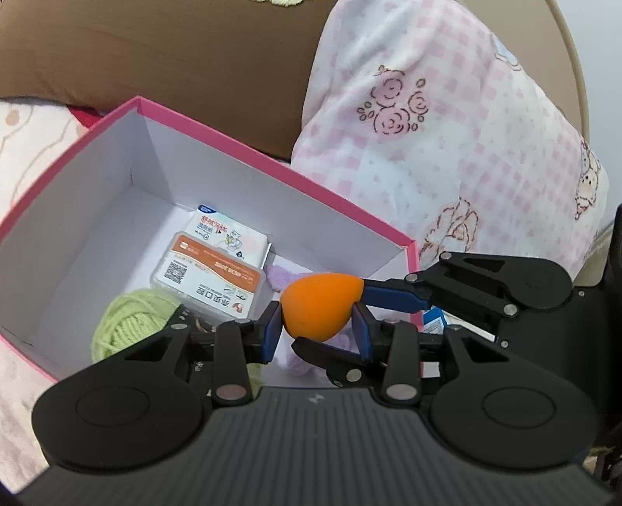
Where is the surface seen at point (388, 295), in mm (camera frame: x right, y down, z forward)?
(46, 32, 174)

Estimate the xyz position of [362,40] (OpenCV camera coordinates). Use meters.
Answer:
(0.050, -0.212, 0.246)

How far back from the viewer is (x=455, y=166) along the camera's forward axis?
30.1 centimetres

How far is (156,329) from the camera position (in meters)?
0.149

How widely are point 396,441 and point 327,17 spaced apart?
0.352m

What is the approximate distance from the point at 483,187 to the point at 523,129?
112mm

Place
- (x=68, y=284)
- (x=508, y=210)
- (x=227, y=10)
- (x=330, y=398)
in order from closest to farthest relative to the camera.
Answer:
(x=330, y=398)
(x=68, y=284)
(x=227, y=10)
(x=508, y=210)

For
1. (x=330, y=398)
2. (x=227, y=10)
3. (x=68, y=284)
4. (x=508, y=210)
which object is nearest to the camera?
(x=330, y=398)

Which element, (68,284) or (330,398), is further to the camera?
(68,284)

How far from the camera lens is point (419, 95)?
0.260 m

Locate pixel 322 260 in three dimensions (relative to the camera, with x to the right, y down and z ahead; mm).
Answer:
(8, 18, 305)

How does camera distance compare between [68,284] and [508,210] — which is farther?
[508,210]

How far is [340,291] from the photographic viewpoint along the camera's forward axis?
0.463 ft

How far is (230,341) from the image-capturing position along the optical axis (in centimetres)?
8.4

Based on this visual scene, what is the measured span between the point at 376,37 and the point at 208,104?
202 millimetres

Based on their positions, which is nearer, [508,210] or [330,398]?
[330,398]

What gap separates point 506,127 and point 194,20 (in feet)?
1.321

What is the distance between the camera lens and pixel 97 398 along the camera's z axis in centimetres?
4.8

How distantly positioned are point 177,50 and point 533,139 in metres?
0.475

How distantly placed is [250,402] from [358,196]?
24.5cm

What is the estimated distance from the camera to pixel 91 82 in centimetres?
24.3

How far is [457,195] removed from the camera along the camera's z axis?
31.1cm

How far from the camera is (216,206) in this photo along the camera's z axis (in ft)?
0.897
